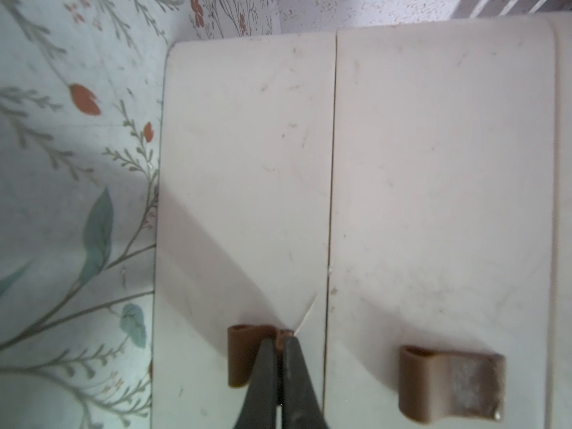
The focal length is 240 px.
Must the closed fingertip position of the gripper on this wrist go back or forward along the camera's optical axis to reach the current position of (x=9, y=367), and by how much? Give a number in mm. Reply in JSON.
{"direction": "back", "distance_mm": 37}

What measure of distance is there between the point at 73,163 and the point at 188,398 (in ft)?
0.303

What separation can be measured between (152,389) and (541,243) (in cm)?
15.9

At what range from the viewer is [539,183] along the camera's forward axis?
0.087 meters

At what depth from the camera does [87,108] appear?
7.6 cm

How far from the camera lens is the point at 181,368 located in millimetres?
99

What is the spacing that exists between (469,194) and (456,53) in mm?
51

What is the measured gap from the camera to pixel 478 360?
84mm

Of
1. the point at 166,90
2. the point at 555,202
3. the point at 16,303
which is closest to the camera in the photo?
the point at 16,303

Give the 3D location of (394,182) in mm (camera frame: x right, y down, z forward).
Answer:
(41, -12, 92)

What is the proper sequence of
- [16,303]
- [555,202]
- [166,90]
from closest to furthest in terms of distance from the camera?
[16,303], [555,202], [166,90]

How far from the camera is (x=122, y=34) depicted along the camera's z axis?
87 millimetres

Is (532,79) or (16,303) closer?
(16,303)

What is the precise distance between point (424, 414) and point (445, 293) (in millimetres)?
38

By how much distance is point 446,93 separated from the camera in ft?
0.303

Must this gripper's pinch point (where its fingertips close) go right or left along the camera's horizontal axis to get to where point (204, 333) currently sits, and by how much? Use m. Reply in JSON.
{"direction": "left", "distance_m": 0.033}

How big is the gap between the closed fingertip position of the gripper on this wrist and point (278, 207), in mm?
53

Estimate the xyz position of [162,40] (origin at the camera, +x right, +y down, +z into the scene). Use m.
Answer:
(-0.056, -0.073, 0.107)

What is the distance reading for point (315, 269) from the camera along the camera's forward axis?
0.308 ft

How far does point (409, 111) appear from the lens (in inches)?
3.70

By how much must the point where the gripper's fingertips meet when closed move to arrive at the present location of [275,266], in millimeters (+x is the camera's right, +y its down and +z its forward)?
(-4, -30, 1)

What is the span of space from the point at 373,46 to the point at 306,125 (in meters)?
0.041

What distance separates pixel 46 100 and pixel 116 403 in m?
0.096

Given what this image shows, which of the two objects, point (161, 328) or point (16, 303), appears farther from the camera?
point (161, 328)

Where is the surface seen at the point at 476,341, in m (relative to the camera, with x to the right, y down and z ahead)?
(0.069, 0.043, 0.087)

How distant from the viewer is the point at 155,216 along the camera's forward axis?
10.4cm

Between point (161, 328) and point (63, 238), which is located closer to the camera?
point (63, 238)
